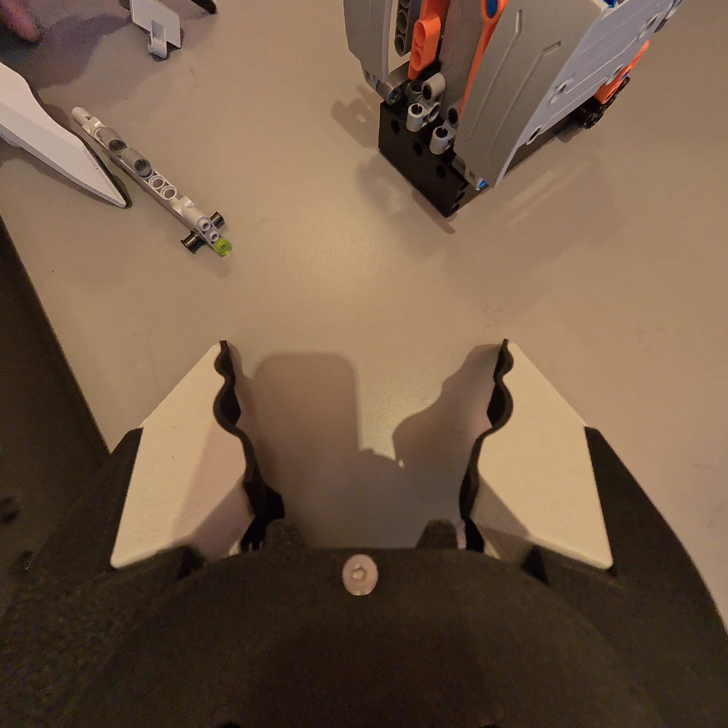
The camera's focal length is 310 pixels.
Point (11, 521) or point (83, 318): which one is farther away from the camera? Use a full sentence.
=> From the camera's viewpoint, the farther of point (11, 521) and point (83, 318) is point (83, 318).
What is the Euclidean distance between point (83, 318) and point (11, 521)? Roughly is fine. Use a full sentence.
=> The distance from point (83, 318) to point (11, 521) is 4 inches.
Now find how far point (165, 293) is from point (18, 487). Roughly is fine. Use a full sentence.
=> A string stretched from point (18, 487) to point (165, 293) would measure 4 inches.
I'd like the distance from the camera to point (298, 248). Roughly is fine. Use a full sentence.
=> Point (298, 248) appears at a camera distance of 6 inches.
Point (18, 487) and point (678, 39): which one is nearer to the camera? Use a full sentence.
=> For point (18, 487) versus point (678, 39), closer to the camera is point (18, 487).
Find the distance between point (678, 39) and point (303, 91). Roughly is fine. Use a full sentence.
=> The distance separating point (678, 39) and point (303, 91) is roughly 9 inches.
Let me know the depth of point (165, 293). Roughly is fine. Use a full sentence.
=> From the viewpoint of this photo, point (165, 293) is 6 inches away.
